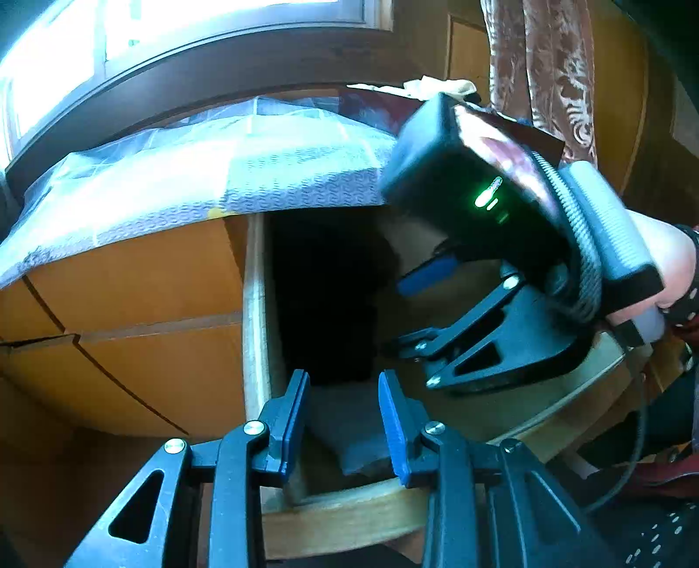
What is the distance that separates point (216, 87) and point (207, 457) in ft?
2.151

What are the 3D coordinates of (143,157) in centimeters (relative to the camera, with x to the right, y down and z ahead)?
(-29.5, -21.4, 26.9)

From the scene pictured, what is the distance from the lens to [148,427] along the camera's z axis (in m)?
0.557

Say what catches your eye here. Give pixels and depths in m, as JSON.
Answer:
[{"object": "pale folded garment", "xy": [350, 433], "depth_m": 0.185}, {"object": "drawer", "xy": [254, 315], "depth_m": 0.139}]

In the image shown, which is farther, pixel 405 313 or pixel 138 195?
pixel 405 313

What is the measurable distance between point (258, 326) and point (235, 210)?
76 millimetres

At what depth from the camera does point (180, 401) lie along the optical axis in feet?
1.441

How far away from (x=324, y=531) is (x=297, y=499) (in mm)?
18

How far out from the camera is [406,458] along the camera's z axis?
68 mm

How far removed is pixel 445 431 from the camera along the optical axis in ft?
0.245

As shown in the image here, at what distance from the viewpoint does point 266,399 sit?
0.111m

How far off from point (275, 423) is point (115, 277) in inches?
10.62

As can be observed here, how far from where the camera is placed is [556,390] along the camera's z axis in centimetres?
23.0

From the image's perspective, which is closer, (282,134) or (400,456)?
(400,456)

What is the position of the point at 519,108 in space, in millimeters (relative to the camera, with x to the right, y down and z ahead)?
(343, -381, 337)

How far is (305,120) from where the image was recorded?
0.846 feet

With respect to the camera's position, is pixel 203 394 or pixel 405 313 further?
pixel 203 394

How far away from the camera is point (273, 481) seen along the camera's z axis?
0.066m
